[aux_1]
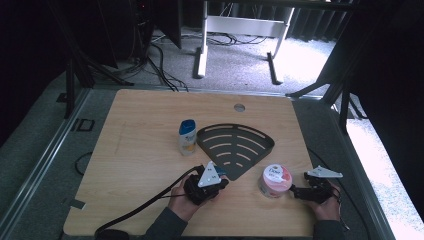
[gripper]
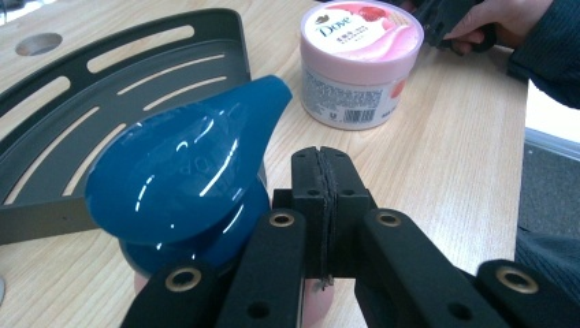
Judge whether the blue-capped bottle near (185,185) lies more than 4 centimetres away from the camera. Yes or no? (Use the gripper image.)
Yes
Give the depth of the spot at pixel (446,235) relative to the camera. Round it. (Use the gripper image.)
20 centimetres
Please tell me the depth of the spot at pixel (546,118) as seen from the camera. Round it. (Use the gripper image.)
109 centimetres
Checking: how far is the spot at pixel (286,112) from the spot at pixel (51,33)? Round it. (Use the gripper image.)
33 centimetres
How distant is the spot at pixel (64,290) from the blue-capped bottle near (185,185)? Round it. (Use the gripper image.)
19 centimetres
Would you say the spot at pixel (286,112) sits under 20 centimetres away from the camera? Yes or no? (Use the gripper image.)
No
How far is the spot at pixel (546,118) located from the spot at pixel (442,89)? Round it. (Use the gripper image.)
113 centimetres
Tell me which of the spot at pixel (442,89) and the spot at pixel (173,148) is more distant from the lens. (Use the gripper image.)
The spot at pixel (442,89)
